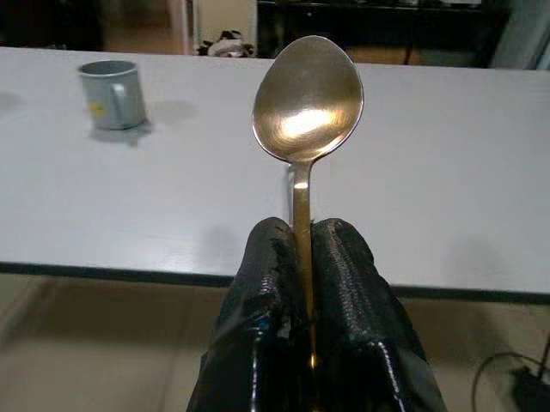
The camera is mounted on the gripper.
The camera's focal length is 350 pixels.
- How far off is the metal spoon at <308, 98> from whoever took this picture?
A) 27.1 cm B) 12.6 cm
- B) 12.6 cm
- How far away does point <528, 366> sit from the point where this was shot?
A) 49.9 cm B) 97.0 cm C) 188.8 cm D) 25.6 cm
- B) 97.0 cm
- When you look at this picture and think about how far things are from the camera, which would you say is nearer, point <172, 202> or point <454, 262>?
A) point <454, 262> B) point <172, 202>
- A) point <454, 262>
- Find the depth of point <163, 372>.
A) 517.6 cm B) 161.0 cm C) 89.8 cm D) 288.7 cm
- C) 89.8 cm
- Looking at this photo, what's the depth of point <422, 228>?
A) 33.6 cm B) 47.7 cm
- A) 33.6 cm
